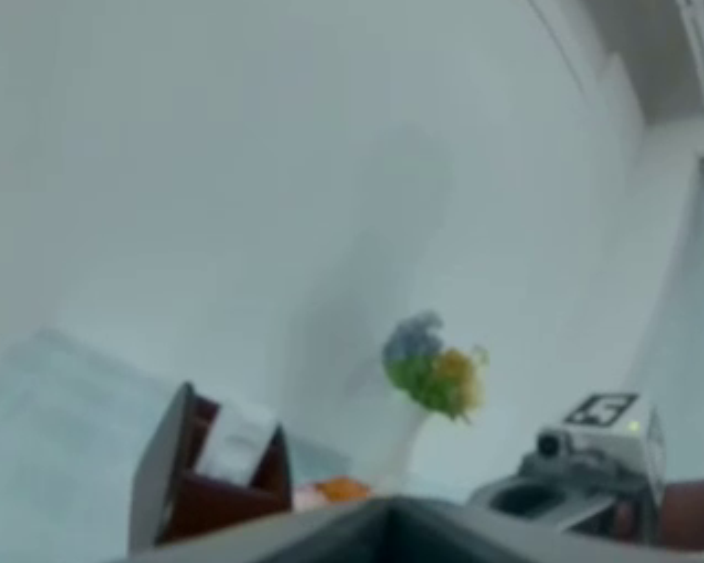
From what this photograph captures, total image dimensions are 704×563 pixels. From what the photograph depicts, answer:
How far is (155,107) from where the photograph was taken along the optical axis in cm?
48.8

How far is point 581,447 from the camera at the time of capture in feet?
0.612

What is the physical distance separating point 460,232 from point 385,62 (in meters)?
0.407

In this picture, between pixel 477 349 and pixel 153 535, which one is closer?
pixel 153 535

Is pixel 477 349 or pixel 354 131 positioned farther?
pixel 354 131

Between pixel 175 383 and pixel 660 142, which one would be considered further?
pixel 660 142

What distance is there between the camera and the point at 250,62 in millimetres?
545

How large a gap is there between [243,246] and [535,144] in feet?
2.704

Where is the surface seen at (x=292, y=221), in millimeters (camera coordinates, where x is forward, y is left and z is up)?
(603, 107, 108)

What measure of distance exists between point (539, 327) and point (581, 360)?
21.0cm

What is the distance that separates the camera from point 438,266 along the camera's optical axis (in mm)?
741

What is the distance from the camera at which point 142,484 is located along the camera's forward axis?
23.7 centimetres

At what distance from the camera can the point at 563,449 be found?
19.6 cm

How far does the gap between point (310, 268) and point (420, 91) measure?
1.499ft

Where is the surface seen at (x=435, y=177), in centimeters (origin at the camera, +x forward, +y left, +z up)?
(72.1, -18.2, 23.4)

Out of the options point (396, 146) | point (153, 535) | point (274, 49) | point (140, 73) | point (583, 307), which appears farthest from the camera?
point (583, 307)

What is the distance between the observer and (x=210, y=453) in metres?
0.239

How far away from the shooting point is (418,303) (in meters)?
0.727

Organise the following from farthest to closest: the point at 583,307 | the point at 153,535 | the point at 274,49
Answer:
the point at 583,307 > the point at 274,49 > the point at 153,535

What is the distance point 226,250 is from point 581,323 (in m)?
1.120

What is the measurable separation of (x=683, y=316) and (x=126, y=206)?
1.426m

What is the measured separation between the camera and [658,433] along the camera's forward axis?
171mm

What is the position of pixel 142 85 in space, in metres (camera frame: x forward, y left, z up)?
(0.473, 0.338, 0.323)
